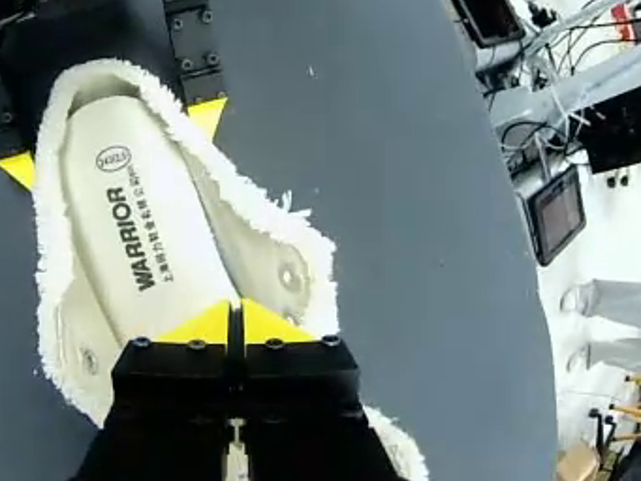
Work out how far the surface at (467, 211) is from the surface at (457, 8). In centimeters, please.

83.3

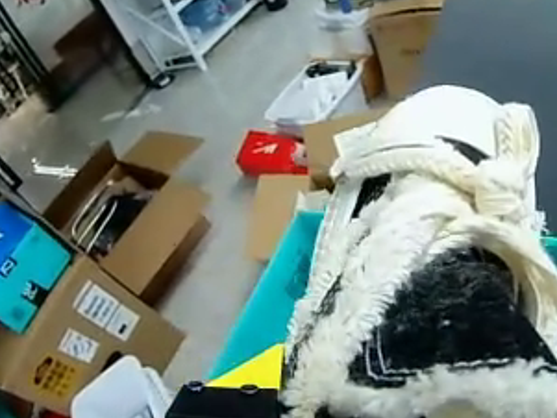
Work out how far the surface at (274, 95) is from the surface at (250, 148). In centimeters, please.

77.1

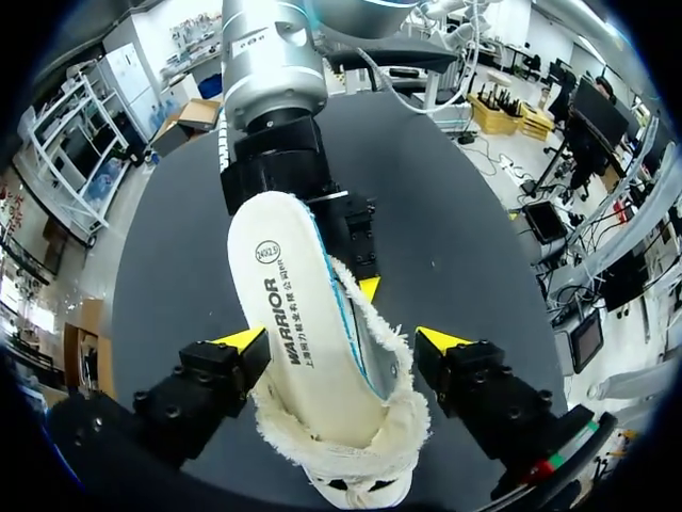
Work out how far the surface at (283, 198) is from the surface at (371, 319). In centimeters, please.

9.6

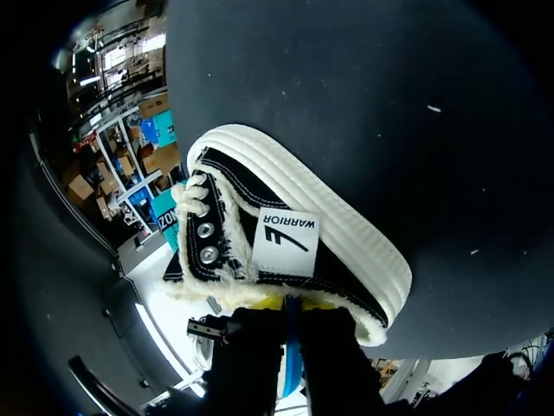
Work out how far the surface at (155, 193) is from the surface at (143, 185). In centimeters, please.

28.5

